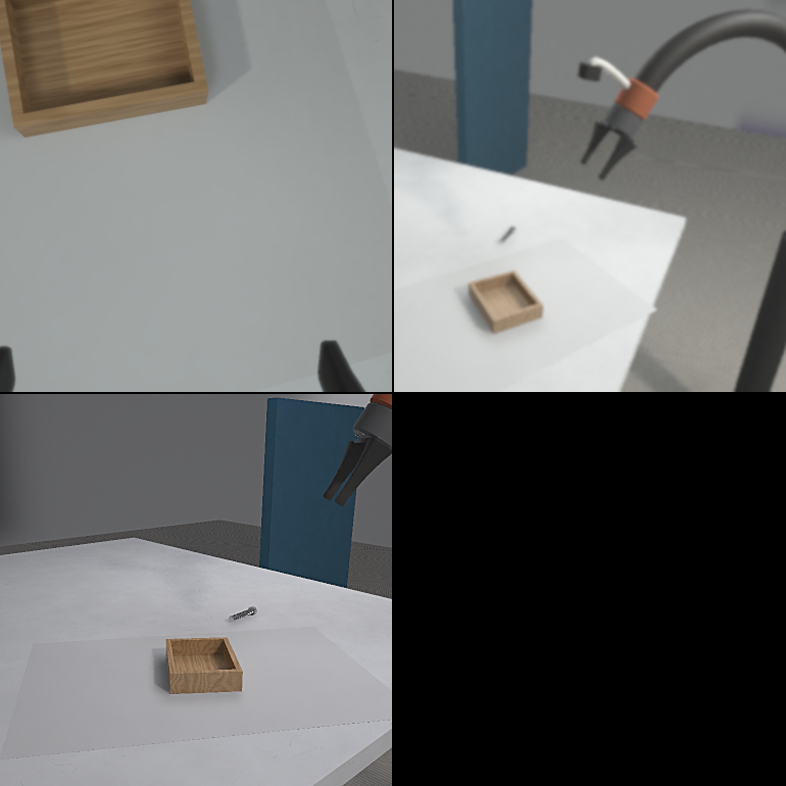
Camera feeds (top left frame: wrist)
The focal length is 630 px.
The camera sees the tray at 98,44 at a depth of 0.382 meters.
As the crow flies, the spot at pixel 72,106 to the tray at 98,44 is 0.051 meters.
The image puts the spot at pixel 268,87 at a depth of 0.385 meters.
The spot at pixel 203,181 sits 0.376 meters from the camera.
Relative to the camera, the spot at pixel 216,299 sits at a depth of 0.367 meters.
The spot at pixel 223,327 lies at roughly 0.365 meters from the camera.
The spot at pixel 72,106 lies at roughly 0.353 meters from the camera.
